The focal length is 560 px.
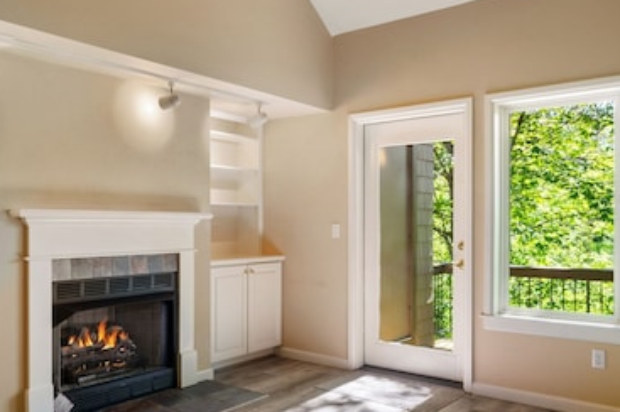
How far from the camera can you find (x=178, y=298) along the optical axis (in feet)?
13.6

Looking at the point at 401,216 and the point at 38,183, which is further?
the point at 401,216

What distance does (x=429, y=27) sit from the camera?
174 inches

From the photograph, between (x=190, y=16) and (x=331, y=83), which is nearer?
(x=190, y=16)

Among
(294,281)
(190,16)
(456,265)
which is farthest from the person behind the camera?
(294,281)

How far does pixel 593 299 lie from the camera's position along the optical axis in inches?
151

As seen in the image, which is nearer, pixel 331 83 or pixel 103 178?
pixel 103 178

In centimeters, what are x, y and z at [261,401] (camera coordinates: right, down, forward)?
(-35, 137, 387)

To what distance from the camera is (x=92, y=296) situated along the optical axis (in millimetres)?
3595

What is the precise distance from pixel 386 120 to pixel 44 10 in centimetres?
273

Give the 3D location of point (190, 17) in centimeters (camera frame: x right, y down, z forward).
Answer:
(-77, -119, 360)

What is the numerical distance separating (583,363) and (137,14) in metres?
3.55

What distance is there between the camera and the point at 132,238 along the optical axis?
148 inches

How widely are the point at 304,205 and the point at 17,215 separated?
2514mm

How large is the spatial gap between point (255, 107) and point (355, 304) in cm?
190

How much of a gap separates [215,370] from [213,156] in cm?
200

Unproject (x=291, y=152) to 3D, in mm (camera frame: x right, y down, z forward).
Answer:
(-177, -485, 5199)

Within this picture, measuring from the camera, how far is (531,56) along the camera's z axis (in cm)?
397

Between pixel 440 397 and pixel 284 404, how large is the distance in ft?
3.69

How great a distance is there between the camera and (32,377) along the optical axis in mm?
3244

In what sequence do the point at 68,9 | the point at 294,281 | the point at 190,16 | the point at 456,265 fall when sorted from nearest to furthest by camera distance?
the point at 68,9 → the point at 190,16 → the point at 456,265 → the point at 294,281

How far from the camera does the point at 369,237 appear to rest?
15.8ft

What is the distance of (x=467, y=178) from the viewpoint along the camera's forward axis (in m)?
4.18
